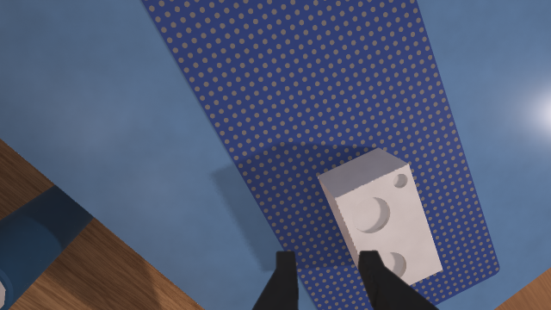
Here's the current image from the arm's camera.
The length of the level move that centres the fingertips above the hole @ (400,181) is 6 inches.
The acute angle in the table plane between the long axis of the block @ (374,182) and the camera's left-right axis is 66°.
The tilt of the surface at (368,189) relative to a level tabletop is 1°.
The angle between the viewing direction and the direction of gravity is 17°.
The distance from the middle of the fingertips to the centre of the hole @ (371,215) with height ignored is 6 inches.
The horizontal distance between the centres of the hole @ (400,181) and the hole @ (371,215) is 2 inches.
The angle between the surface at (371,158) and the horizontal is 90°.
